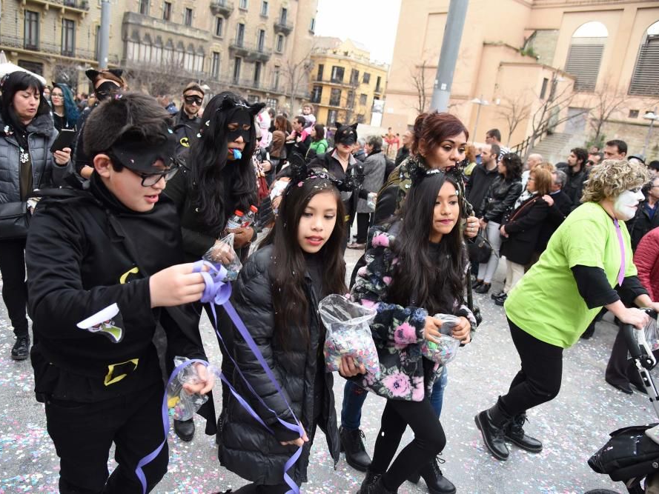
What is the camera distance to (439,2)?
3212 cm

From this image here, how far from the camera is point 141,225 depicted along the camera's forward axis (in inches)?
67.7

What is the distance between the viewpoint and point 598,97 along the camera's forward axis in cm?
2856

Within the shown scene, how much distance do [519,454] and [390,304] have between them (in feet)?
6.46

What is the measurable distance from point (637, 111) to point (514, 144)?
6869 millimetres

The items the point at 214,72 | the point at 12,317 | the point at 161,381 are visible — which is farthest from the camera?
the point at 214,72

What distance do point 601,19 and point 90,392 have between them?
36.6 metres

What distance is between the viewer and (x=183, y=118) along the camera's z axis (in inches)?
185

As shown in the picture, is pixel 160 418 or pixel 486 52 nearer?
pixel 160 418

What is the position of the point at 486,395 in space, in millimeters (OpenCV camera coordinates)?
(1383, 1307, 4152)

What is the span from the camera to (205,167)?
2864mm

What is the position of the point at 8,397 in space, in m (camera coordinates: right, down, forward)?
(-2.18, 1.02, 3.09)

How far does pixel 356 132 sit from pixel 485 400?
362 cm

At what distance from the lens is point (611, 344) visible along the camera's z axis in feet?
19.2

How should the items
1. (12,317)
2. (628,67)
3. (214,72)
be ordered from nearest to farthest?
1. (12,317)
2. (628,67)
3. (214,72)

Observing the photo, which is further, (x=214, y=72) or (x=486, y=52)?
(x=214, y=72)

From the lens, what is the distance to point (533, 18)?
32856 mm

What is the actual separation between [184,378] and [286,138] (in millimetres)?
7689

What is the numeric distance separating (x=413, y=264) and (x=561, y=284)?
1.31 m

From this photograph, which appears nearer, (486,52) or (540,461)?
(540,461)

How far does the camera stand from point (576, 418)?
13.3 ft

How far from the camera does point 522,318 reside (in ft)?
10.4

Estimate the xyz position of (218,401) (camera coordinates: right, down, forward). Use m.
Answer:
(-0.82, 1.14, 3.39)
